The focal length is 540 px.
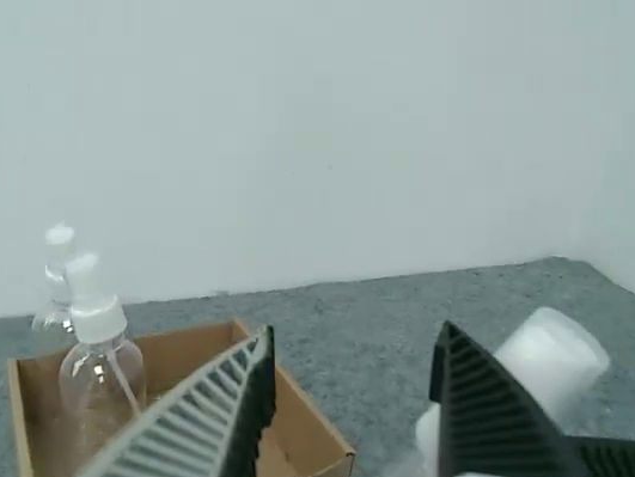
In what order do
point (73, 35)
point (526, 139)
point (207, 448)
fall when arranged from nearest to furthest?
point (207, 448) < point (73, 35) < point (526, 139)

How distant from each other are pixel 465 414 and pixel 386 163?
51.0 cm

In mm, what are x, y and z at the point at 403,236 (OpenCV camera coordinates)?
(102, -3, 637)

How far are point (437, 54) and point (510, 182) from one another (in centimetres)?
19.8

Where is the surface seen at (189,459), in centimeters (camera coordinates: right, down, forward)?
(-2.0, 3.5, 8.5)

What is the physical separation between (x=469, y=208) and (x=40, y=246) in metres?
0.467

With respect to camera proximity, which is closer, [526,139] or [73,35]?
[73,35]

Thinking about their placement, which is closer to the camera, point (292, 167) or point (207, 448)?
point (207, 448)

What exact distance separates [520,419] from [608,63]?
67.0cm

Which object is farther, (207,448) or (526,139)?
(526,139)

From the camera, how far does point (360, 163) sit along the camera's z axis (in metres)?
0.572

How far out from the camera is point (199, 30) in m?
0.466

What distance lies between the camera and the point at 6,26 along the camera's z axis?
419 millimetres

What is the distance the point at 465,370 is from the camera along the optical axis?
0.102 m

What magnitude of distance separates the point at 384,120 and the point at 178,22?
0.715 feet

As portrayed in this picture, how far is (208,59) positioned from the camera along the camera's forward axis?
479 millimetres

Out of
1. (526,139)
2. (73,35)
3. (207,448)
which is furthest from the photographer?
(526,139)

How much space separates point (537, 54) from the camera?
58.9cm

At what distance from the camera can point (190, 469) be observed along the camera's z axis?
8.3 centimetres

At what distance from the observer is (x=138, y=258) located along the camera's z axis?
54.2 cm

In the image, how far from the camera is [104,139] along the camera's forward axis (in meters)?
0.479

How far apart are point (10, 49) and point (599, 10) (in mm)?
581

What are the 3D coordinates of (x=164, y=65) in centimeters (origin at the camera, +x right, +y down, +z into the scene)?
(-13.1, -14.8, 46.9)
